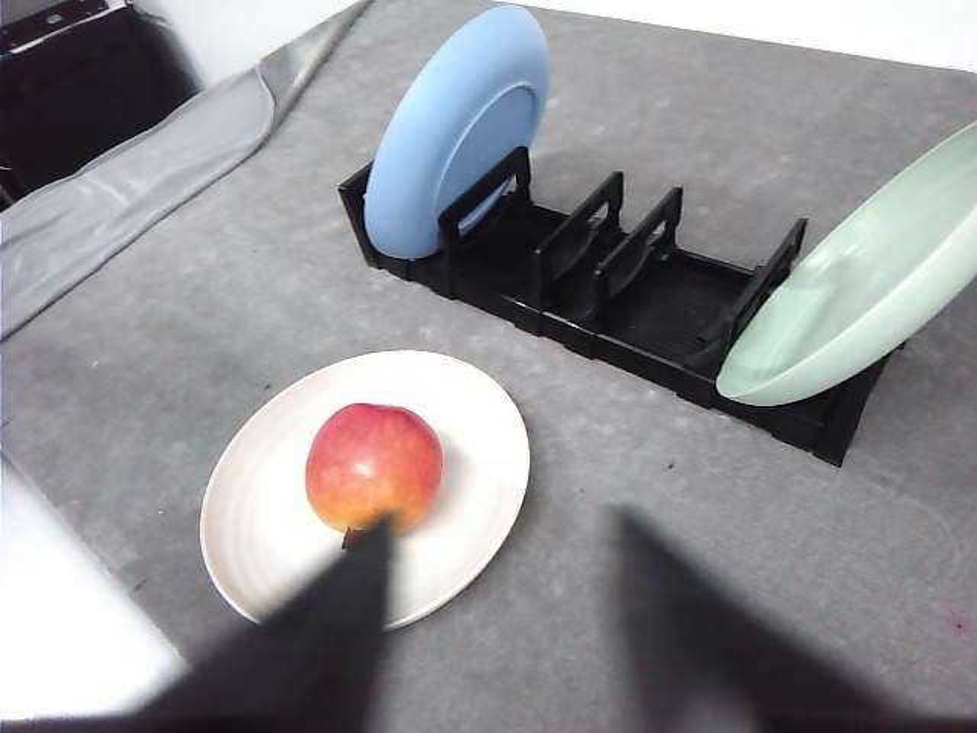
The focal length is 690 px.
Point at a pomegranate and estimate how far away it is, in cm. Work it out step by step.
Position in the image: (374, 466)
Endpoints: (305, 465), (442, 477)
Span in pixels = √((442 − 305)² + (477 − 465)²) = 138 px
Real span ≈ 7.7 cm
Depth = focal length × real span ÷ span in pixels = 690 × 7.7 ÷ 138 = 38.5 cm
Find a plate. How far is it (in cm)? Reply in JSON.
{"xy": [475, 443], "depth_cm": 44.8}
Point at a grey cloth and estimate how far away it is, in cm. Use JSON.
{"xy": [139, 170], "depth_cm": 77.7}
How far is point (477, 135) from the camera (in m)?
0.472
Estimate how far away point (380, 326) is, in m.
0.548
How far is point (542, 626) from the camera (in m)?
0.090
